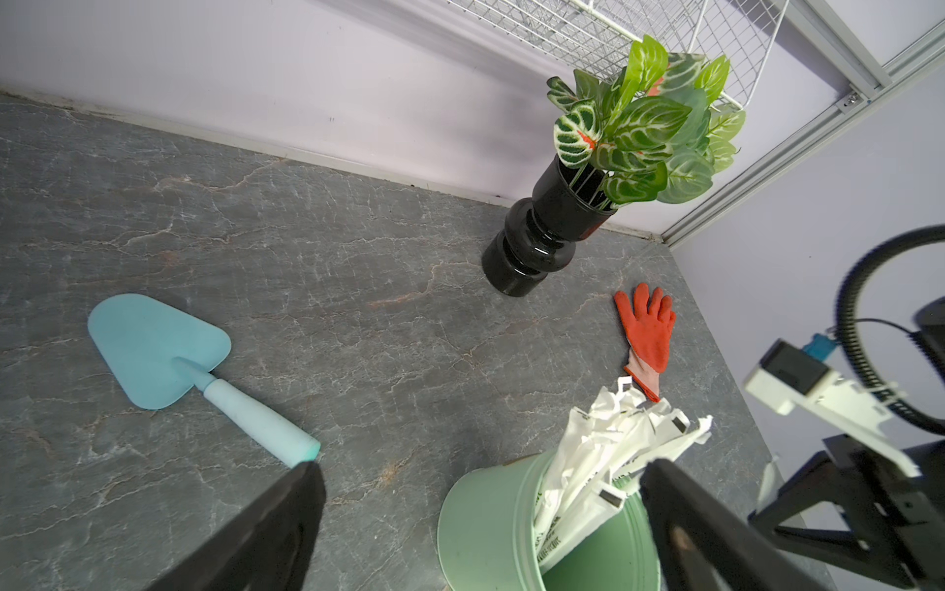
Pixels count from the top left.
Keeping the camera still, which direction would the teal trowel near x=162, y=349 have to move to be centred left-to-right in the image? Answer left or right. Answer: right
Which one, the black vase near x=549, y=220 or the mint-green cup near x=487, y=513, is farther from the gripper's fingertips? Answer: the black vase
In the picture, does the path from the teal trowel near x=162, y=349 to the black vase near x=549, y=220 go down or up? Answer: up
